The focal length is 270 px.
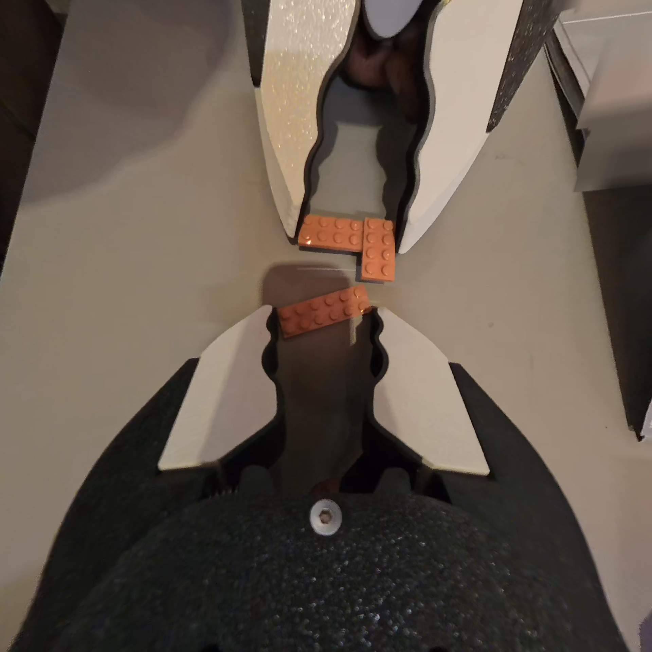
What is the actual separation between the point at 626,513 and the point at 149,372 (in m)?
0.247

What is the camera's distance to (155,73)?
0.169 m

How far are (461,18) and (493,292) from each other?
111 mm

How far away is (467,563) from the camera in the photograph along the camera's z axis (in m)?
0.045

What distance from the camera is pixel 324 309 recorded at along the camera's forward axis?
0.471 ft

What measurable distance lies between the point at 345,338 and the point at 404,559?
4.15 inches

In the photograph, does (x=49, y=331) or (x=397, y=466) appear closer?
(x=397, y=466)

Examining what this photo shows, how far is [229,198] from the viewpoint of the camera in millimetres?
157

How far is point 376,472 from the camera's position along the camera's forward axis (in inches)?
5.34

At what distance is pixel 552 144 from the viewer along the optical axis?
0.521 feet

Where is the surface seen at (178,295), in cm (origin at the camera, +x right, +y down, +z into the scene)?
(-8.1, -1.7, 15.0)

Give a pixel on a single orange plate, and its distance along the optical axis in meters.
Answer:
(323,310), 0.143 meters

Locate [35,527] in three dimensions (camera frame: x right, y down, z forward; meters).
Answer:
(-0.142, 0.099, 0.134)

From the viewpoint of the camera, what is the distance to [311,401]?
0.141 m

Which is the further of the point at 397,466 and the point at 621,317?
the point at 621,317

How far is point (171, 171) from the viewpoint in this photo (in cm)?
16.0

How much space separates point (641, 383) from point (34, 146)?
36.2 centimetres

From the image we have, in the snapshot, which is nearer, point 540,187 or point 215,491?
point 215,491
